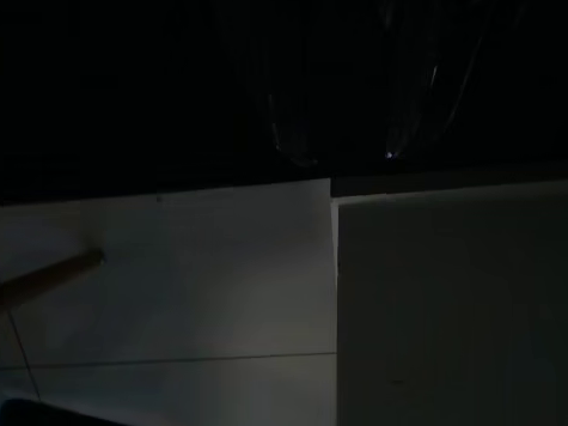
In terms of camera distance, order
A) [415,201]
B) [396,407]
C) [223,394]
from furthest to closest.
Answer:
[223,394], [415,201], [396,407]

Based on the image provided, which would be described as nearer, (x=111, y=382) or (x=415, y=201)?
(x=415, y=201)

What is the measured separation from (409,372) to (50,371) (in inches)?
29.24

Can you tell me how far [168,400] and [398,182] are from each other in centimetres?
53.7

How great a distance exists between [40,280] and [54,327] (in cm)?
21.1

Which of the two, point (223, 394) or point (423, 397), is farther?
point (223, 394)

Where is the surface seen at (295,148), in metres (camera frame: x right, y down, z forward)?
(0.002, -0.012, 0.089)

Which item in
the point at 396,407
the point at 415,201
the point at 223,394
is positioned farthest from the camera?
the point at 223,394

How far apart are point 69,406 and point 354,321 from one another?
709 mm

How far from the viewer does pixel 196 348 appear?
777 mm

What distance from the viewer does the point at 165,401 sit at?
0.811 meters

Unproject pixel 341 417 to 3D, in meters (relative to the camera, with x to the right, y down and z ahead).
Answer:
(0.029, 0.103, 0.237)

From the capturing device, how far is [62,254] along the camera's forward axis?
0.743 metres

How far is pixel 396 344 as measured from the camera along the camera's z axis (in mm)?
295

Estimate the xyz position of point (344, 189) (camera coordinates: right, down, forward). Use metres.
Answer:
(0.077, -0.030, 0.597)

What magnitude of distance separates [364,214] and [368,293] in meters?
0.180

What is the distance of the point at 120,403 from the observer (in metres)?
0.822

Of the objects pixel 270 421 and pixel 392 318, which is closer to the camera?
pixel 392 318

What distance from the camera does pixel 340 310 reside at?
1.116 feet

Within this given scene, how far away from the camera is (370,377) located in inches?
10.47

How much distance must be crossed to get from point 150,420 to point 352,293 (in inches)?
24.44

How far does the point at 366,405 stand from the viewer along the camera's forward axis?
0.244m

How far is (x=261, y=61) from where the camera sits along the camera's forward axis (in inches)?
2.83
